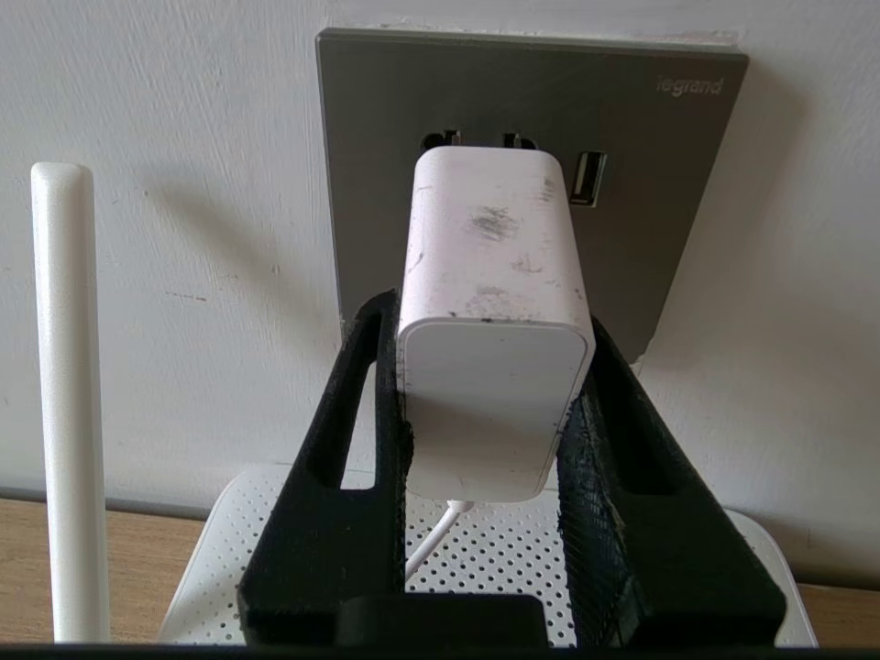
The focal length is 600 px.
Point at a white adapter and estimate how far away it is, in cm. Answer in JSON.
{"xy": [496, 321], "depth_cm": 8.7}
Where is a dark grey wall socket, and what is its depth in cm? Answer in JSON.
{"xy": [659, 182], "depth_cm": 12.5}
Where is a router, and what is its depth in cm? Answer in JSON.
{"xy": [202, 567], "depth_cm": 19.1}
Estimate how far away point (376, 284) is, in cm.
14.8
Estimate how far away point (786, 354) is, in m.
0.155
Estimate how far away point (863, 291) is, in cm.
14.2
